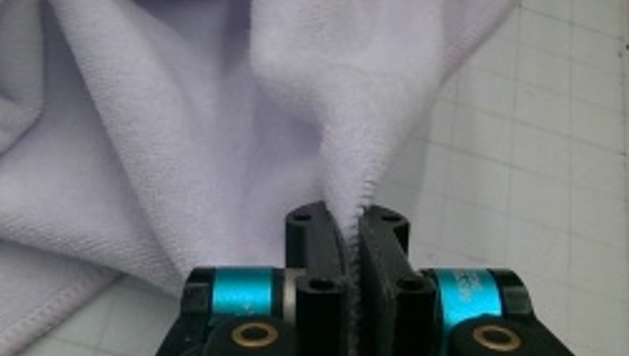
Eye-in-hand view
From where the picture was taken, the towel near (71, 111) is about 17.4 centimetres away.
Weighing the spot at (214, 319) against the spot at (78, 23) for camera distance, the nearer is the spot at (214, 319).
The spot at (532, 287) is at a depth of 18.6 centimetres.
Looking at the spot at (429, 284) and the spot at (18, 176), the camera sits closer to the spot at (429, 284).
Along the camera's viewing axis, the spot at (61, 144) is 16.9 centimetres out.
